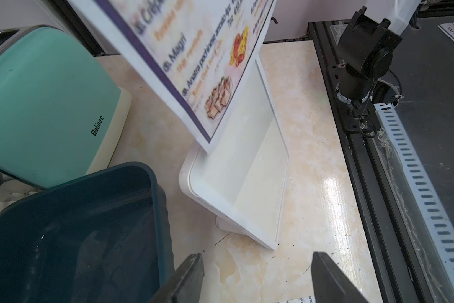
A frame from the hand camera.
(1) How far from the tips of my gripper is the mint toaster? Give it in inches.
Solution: Looks like 15.8 in.
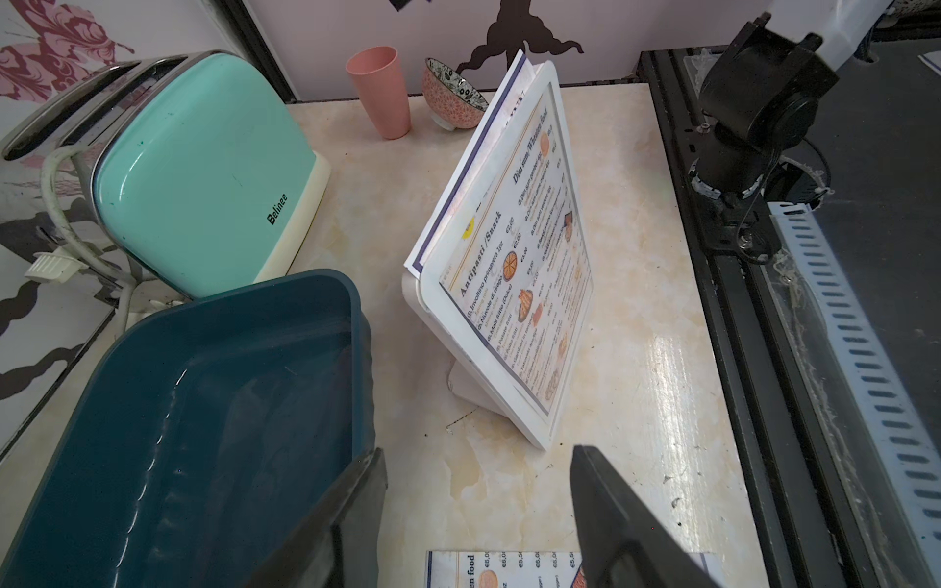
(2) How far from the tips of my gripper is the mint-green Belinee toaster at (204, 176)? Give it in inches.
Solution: Looks like 14.8 in.
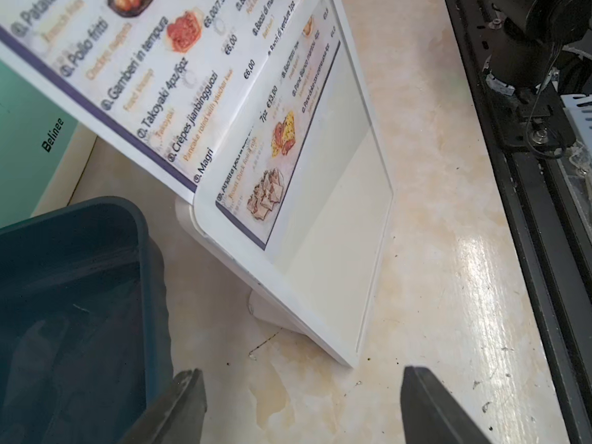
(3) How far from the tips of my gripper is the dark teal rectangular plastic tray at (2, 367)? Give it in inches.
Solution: Looks like 14.5 in.
